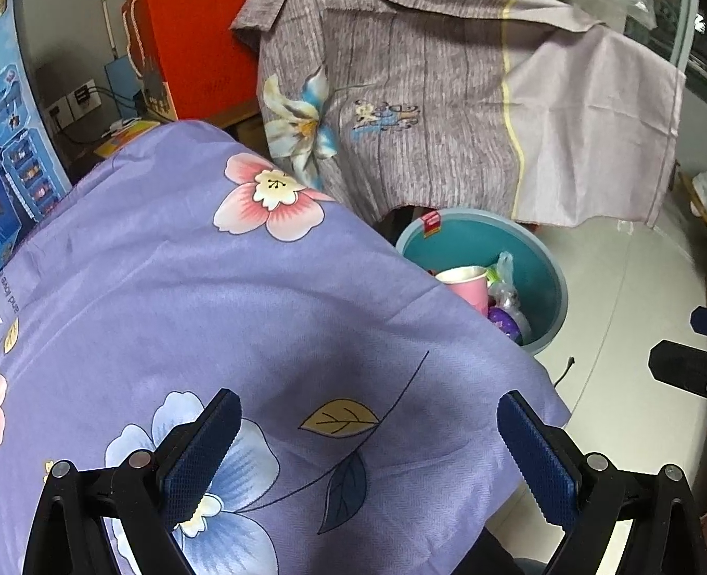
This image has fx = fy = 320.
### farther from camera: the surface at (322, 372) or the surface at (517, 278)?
The surface at (517, 278).

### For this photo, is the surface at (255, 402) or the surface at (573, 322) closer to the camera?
The surface at (255, 402).

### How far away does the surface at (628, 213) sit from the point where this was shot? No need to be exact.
50cm.

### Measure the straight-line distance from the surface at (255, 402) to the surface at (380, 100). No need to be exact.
57cm.

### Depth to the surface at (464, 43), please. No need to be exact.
50cm.

